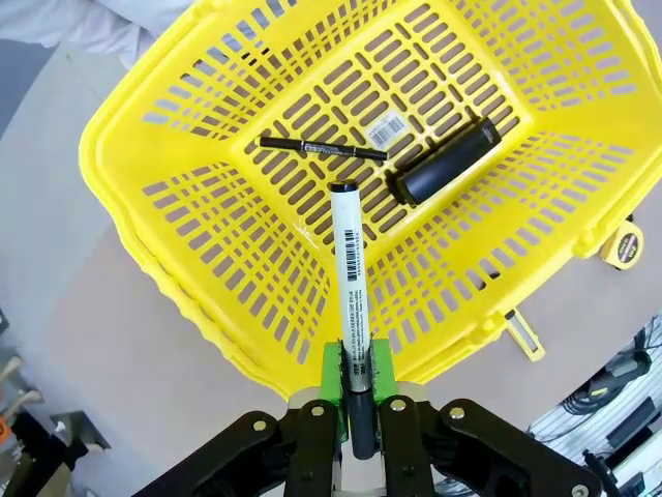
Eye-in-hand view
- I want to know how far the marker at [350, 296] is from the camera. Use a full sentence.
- In camera coordinates, the marker at [350, 296] has a depth of 5.3 inches.
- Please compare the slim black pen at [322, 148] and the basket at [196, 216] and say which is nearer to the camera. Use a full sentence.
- From the camera's viewpoint, the closer of the slim black pen at [322, 148] and the basket at [196, 216] is the basket.
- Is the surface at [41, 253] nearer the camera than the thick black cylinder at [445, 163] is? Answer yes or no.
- no
